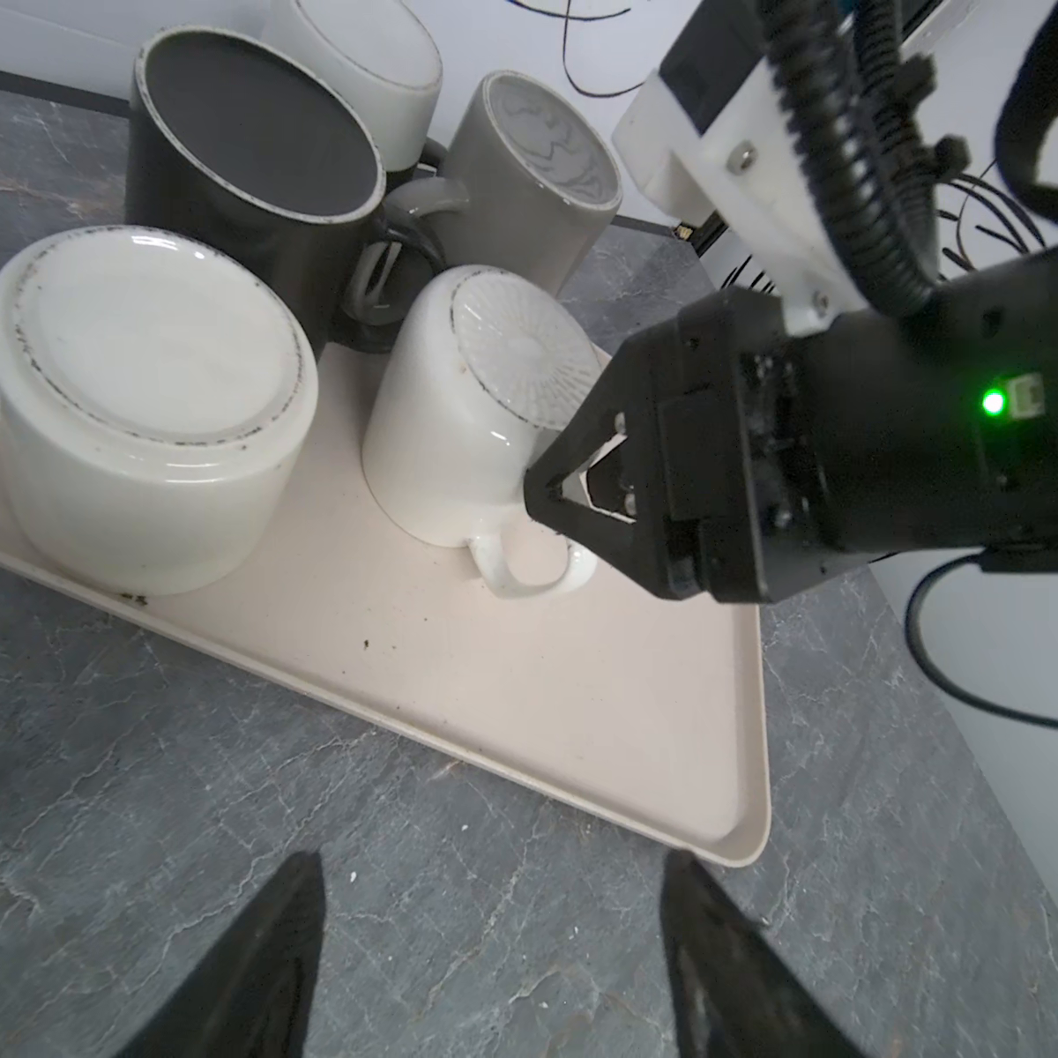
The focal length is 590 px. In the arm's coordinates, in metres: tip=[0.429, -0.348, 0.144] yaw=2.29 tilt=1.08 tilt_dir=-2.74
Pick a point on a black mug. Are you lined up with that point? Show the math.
Black mug: at (249, 148)
Going straight down, the gripper lands at: (281, 901)
Offset right in the image ≈ -0.066 m
Offset up in the image ≈ 0.190 m
Image right, in the arm's axes = (cos(yaw), sin(yaw)) = (cos(2.29), sin(2.29)) = (-0.659, 0.752)
Image up, in the arm's axes = (-sin(yaw), cos(yaw)) = (-0.752, -0.659)
Move = offset right × image right + offset up × image up = -0.066 × (-0.659, 0.752) + 0.190 × (-0.752, -0.659) = (-0.099, -0.175) m
New position = tip + move = (0.429, -0.348) + (-0.099, -0.175) = (0.330, -0.523) m
Distance to move = √((-0.099)² + (-0.175)²) = 0.201 m
Lined up (within 0.02 m)? 0.201 ≥ 0.02, so no
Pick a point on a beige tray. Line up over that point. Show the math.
Beige tray: at (569, 714)
Going straight down, the gripper lands at: (281, 901)
Offset right in the image ≈ 0.120 m
Offset up in the image ≈ 0.070 m
Image right, in the arm's axes = (cos(yaw), sin(yaw)) = (cos(2.29), sin(2.29)) = (-0.659, 0.752)
Image up, in the arm's axes = (-sin(yaw), cos(yaw)) = (-0.752, -0.659)
Move = offset right × image right + offset up × image up = 0.120 × (-0.659, 0.752) + 0.070 × (-0.752, -0.659) = (-0.132, 0.044) m
New position = tip + move = (0.429, -0.348) + (-0.132, 0.044) = (0.297, -0.304) m
Distance to move = √((-0.132)² + 0.044²) = 0.139 m
Already lined up (within 0.02 m)? 0.139 ≥ 0.02, so no
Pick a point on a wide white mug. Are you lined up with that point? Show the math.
Wide white mug: at (148, 403)
Going straight down, the gripper lands at: (281, 901)
Offset right in the image ≈ -0.071 m
Offset up in the image ≈ 0.102 m
Image right, in the arm's axes = (cos(yaw), sin(yaw)) = (cos(2.29), sin(2.29)) = (-0.659, 0.752)
Image up, in the arm's axes = (-sin(yaw), cos(yaw)) = (-0.752, -0.659)
Move = offset right × image right + offset up × image up = -0.071 × (-0.659, 0.752) + 0.102 × (-0.752, -0.659) = (-0.030, -0.121) m
New position = tip + move = (0.429, -0.348) + (-0.030, -0.121) = (0.399, -0.469) m
Distance to move = √((-0.030)² + (-0.121)²) = 0.125 m
Lined up (within 0.02 m)? 0.125 ≥ 0.02, so no
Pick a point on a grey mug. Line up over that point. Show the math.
Grey mug: at (531, 175)
Going straight down, the gripper lands at: (281, 901)
Offset right in the image ≈ 0.030 m
Offset up in the image ≈ 0.232 m
Image right, in the arm's axes = (cos(yaw), sin(yaw)) = (cos(2.29), sin(2.29)) = (-0.659, 0.752)
Image up, in the arm's axes = (-sin(yaw), cos(yaw)) = (-0.752, -0.659)
Move = offset right × image right + offset up × image up = 0.030 × (-0.659, 0.752) + 0.232 × (-0.752, -0.659) = (-0.194, -0.130) m
New position = tip + move = (0.429, -0.348) + (-0.194, -0.130) = (0.235, -0.478) m
Distance to move = √((-0.194)² + (-0.130)²) = 0.234 m
Already lined up (within 0.02 m)? 0.234 ≥ 0.02, so no
